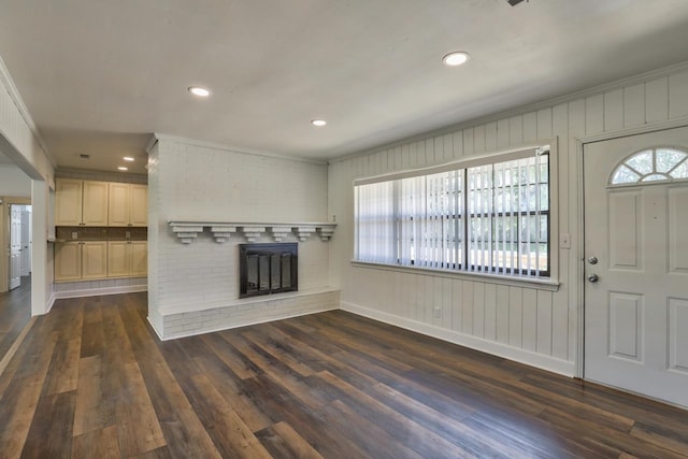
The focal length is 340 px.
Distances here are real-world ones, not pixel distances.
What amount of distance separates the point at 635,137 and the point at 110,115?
15.9ft

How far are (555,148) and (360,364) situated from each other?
2.70 metres

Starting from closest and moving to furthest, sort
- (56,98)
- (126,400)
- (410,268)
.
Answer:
(126,400)
(56,98)
(410,268)

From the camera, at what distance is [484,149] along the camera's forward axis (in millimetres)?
3590

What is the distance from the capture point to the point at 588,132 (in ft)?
9.52

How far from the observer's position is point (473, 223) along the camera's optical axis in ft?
12.1

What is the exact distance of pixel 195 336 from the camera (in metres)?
4.07

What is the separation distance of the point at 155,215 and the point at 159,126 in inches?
47.1

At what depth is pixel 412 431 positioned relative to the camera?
2174mm

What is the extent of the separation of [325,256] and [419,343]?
95.7 inches

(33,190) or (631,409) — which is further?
(33,190)

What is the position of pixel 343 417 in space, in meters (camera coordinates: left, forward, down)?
(0.00, 2.33, 1.30)

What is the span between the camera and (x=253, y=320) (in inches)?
183

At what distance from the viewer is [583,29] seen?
2.03m

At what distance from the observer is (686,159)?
8.07 feet

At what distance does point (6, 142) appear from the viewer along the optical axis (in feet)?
9.26

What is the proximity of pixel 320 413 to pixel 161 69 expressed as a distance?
9.16 feet

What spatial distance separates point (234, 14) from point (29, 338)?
4.50 metres

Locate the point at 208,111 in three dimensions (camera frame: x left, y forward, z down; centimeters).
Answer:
(139, 344, -121)

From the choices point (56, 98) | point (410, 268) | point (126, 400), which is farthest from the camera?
point (410, 268)

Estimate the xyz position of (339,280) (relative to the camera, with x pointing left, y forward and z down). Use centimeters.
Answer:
(8, 563, 84)

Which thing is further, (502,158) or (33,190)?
(33,190)

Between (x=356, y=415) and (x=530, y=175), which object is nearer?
(x=356, y=415)
